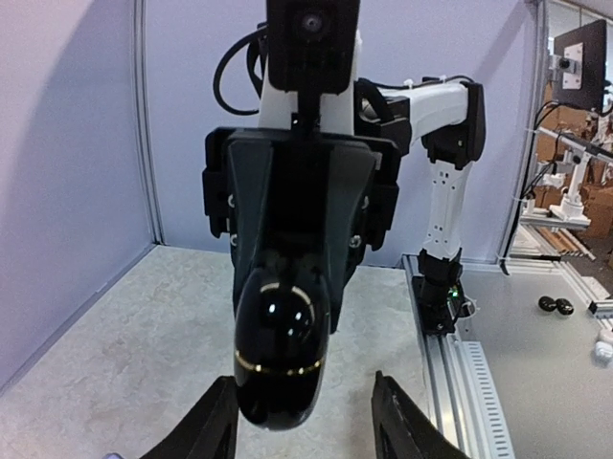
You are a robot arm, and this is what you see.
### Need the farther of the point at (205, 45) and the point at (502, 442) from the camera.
The point at (205, 45)

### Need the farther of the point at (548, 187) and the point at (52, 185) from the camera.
The point at (548, 187)

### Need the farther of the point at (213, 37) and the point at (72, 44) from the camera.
The point at (213, 37)

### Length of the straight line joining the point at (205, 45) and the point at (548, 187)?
53 inches

